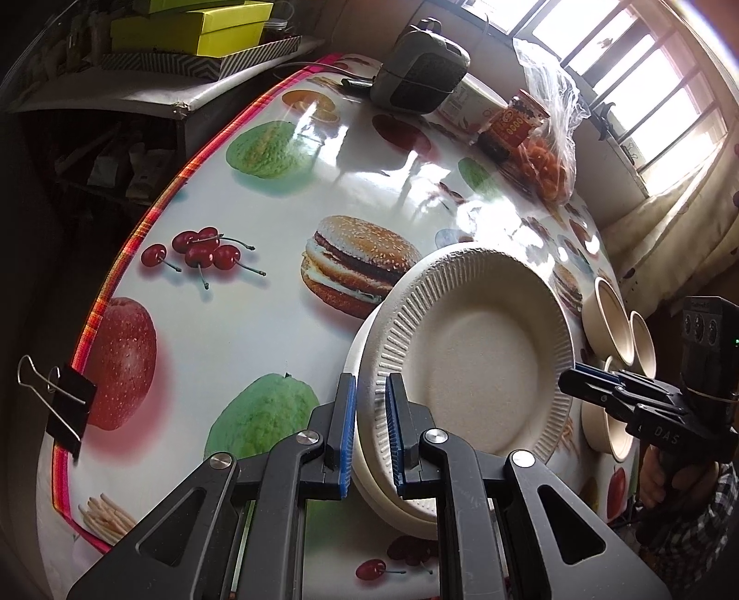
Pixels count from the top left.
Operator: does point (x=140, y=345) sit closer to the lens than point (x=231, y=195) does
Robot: Yes.
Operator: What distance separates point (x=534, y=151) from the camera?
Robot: Estimated at 39.3 cm.
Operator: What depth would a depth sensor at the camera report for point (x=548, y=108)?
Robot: Roughly 33.7 cm.
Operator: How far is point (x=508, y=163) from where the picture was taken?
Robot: That's 42.6 cm.
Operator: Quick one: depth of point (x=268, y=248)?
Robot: Close to 17.8 cm.
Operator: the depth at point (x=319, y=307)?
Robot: Depth: 17.8 cm.
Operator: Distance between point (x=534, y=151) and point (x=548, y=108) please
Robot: About 9.8 cm apart.
